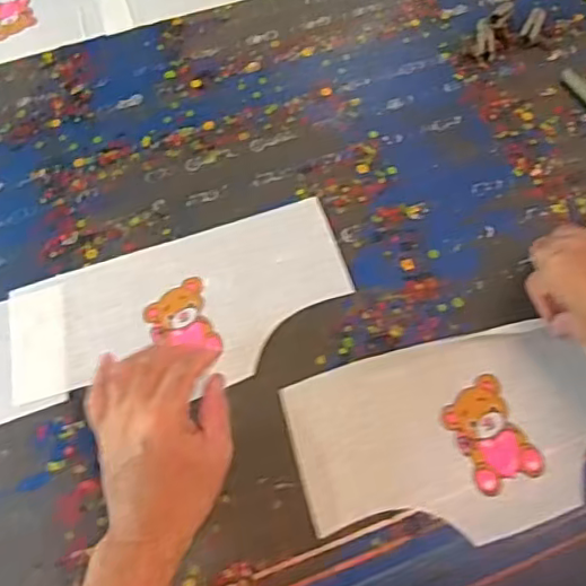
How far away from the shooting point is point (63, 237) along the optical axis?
0.71 m

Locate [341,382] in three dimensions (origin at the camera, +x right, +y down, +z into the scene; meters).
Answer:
(0.046, 0.076, 0.608)

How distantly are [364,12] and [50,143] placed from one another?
44.0 cm

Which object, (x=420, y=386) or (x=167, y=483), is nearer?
(x=167, y=483)

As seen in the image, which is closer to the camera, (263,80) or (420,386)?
(420,386)

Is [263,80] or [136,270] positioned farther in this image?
[263,80]

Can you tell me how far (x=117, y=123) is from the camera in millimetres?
771

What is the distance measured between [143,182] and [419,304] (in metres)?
0.34

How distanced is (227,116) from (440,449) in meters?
0.44

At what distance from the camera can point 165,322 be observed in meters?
0.65

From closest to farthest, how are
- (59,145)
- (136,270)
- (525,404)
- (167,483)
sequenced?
(167,483), (525,404), (136,270), (59,145)

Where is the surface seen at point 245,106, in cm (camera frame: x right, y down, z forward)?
(-5.9, -23.1, 76.0)

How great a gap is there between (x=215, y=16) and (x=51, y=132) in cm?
26.8

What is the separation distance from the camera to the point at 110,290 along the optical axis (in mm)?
675

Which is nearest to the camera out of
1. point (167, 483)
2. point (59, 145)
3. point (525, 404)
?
point (167, 483)

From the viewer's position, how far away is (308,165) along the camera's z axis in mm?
719

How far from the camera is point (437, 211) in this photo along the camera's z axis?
67.0 centimetres

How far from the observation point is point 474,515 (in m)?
0.55

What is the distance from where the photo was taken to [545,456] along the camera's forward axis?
1.849 ft

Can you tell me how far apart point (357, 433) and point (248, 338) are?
13.3cm

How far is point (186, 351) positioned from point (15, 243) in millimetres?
294

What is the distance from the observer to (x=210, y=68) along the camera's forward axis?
0.80 metres

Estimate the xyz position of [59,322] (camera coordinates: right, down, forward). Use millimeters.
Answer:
(-226, 22, 664)
